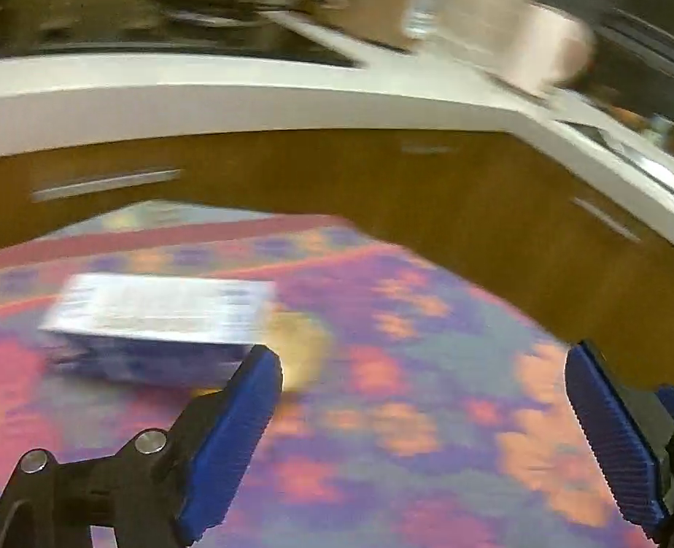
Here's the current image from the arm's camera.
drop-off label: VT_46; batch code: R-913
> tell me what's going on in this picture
it's a blurry view of a kitchen, with a box on a colourful floral cloth and a gripper's two blue-padded fingers in front.
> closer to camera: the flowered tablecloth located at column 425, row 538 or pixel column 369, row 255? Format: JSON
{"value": "flowered tablecloth located at column 425, row 538"}
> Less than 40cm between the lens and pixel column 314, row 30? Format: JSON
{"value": false}
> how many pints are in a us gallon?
8 pints
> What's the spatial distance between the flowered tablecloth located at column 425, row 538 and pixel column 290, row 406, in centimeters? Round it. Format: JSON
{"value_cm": 12}
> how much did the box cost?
can't tell from the photo
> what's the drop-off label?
the drop-off label is VT_46.
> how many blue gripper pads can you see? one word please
two
